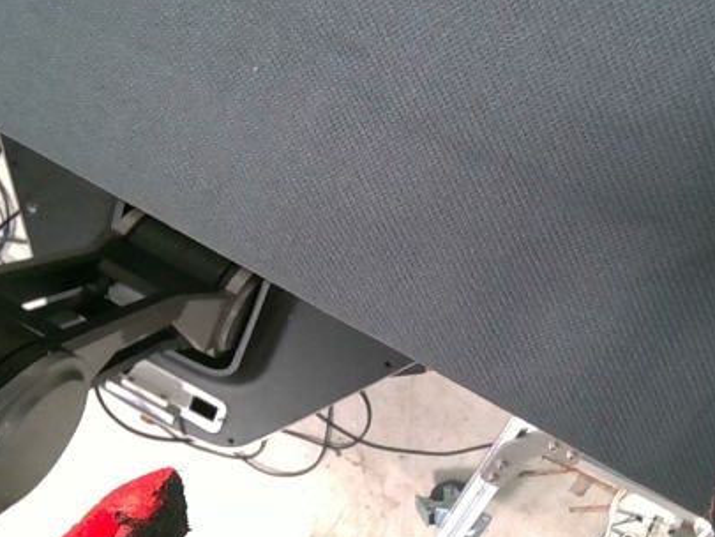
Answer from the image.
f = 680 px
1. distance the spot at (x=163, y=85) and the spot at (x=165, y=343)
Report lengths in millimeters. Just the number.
597
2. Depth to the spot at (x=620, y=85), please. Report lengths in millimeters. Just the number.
113
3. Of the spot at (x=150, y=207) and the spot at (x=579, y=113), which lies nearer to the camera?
spot at (x=579, y=113)
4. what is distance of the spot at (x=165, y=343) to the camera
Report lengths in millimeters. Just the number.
705
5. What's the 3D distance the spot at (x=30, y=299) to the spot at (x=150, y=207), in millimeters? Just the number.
529
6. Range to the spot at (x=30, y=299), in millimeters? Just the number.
619
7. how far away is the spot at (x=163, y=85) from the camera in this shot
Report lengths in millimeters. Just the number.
141
